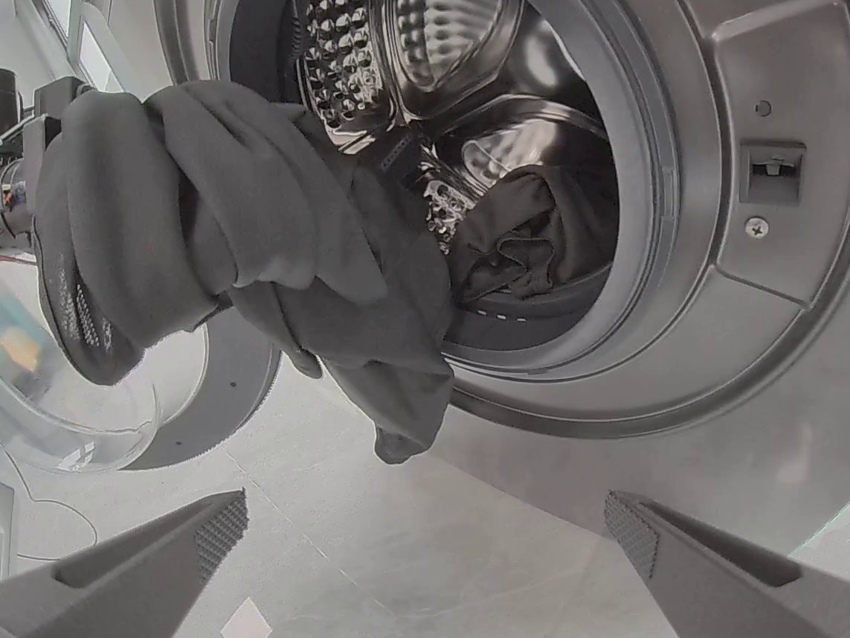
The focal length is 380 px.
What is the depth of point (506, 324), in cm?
31.0
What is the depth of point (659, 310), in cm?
16.1
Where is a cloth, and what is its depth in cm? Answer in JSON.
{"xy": [543, 228], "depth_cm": 29.9}
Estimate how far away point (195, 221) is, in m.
0.129
